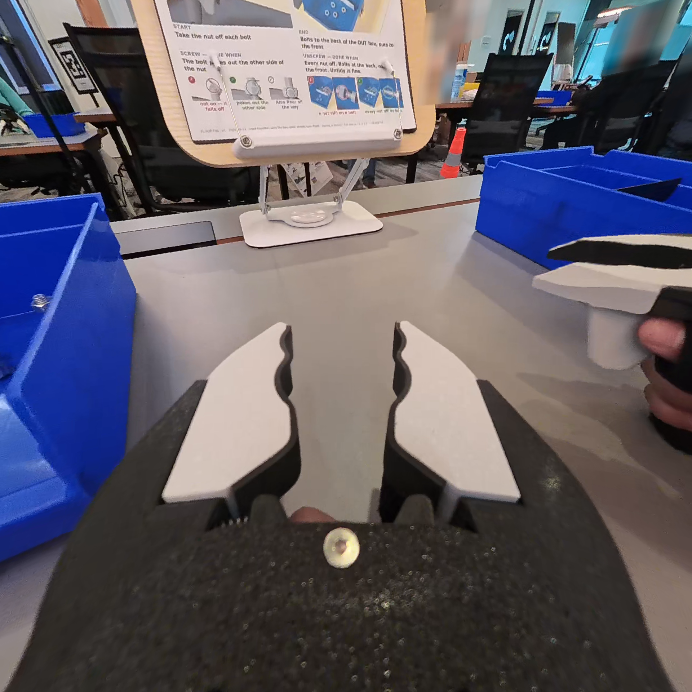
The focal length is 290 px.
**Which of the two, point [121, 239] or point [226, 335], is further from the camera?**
point [121, 239]

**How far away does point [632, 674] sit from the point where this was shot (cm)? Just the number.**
4.0

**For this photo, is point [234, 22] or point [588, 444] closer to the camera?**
point [588, 444]

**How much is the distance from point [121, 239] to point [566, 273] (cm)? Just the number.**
57.6

